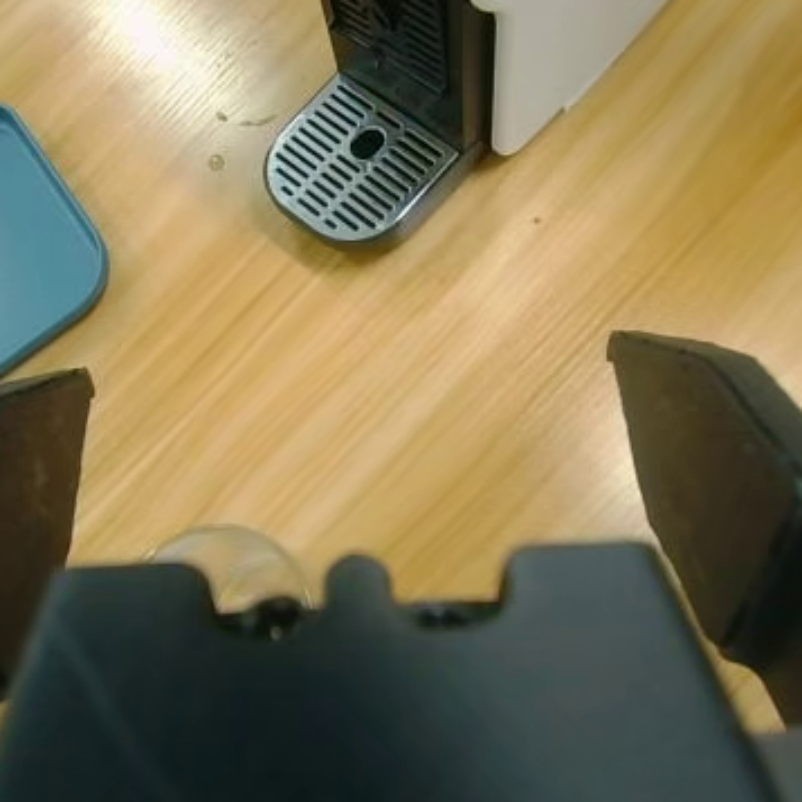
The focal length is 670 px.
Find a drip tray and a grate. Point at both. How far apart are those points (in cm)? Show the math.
Drip tray: pixel (360, 171), depth: about 32.8 cm
Grate: pixel (385, 3), depth: about 27.1 cm
Gap across the image: about 4.9 cm
Depth gap = 32.8 - 27.1 = 5.7 cm
Straight-line distance = sqrt(gap across the image^2 + depth gap^2) = sqrt(4.9^2 + 5.7^2) = 7.5 cm
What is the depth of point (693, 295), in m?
0.31
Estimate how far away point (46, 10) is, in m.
0.43
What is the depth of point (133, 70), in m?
0.40
